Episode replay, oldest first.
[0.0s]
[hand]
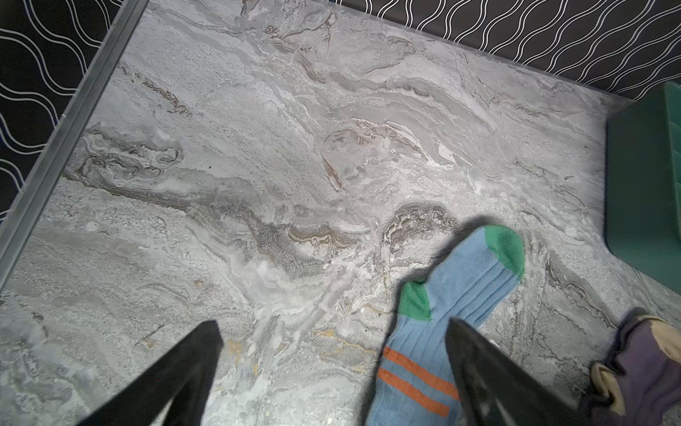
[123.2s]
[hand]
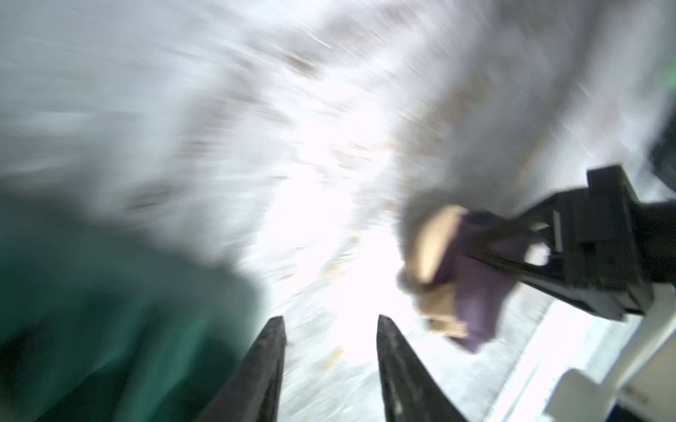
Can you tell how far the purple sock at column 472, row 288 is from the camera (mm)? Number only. 192
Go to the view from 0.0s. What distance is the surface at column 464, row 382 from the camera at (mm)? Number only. 85
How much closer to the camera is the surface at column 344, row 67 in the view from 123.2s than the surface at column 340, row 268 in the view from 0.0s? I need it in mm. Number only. 63
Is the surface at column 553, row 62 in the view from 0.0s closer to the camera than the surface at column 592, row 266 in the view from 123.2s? No.
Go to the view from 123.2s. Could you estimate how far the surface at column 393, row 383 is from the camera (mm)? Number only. 76
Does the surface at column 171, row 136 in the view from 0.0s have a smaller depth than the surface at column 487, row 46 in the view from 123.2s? No.
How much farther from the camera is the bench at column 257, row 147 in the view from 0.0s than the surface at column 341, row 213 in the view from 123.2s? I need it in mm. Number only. 83
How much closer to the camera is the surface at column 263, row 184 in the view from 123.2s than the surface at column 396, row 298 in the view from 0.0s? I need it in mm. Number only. 72
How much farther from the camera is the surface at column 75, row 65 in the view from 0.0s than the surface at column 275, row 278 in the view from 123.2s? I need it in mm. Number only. 93
